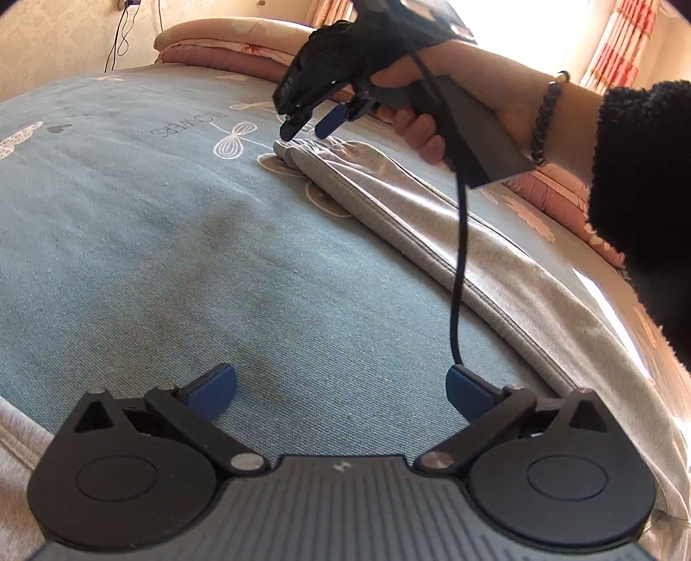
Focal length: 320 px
### Hey, which is nearer the camera, the spot at pixel (270,553) or the spot at pixel (87,387)?
(1) the spot at pixel (87,387) (2) the spot at pixel (270,553)
2

### Hey, which is nearer the camera, the spot at pixel (398,237) or the spot at pixel (400,301)?
(1) the spot at pixel (400,301) (2) the spot at pixel (398,237)
1

### Hey, which is nearer the camera, the spot at pixel (100,327) or the spot at pixel (546,245)?
(1) the spot at pixel (100,327) (2) the spot at pixel (546,245)
1

### Quick one: depth of the spot at pixel (94,325)?
(1) 11.2 in (2) 5.4 in
2

### Can you estimate how far the spot at pixel (270,553) is from the spot at pixel (94,325)?
(1) 11.9 in (2) 6.3 in
2

### how far between the spot at pixel (398,237) and the spot at pixel (100,327)
(1) 6.7 in (2) 9.6 in
2

### Distance from the spot at pixel (87,387) to the spot at pixel (546,245)?
(1) 18.3 in (2) 26.0 in (3) 52.6 in (4) 37.0 in
2

